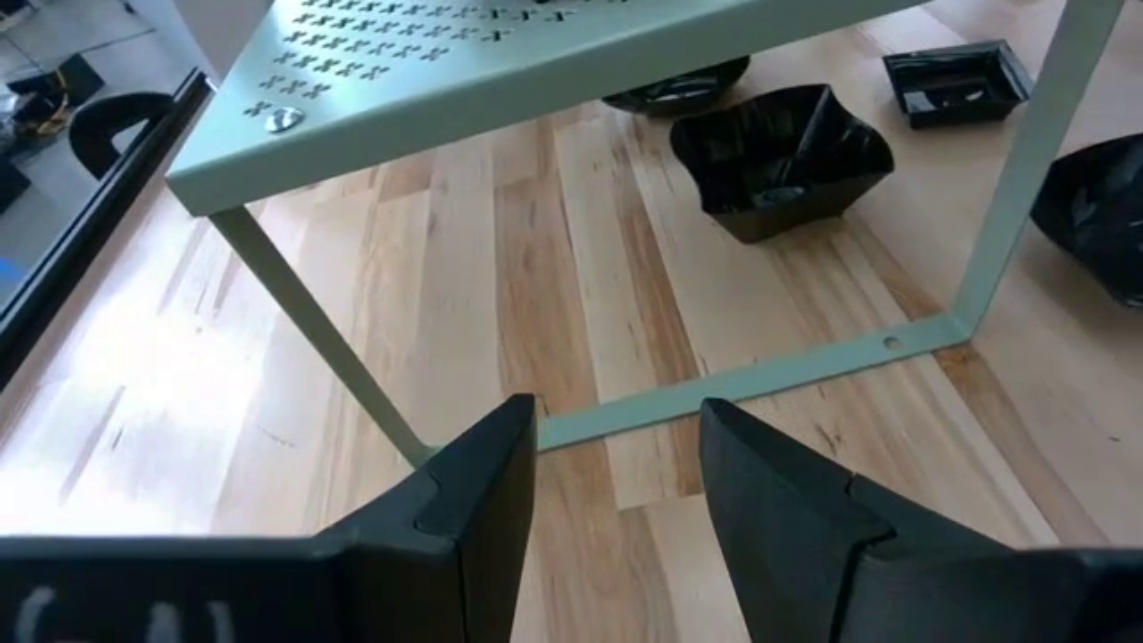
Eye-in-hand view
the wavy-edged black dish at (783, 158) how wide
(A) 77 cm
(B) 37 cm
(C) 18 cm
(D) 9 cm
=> D
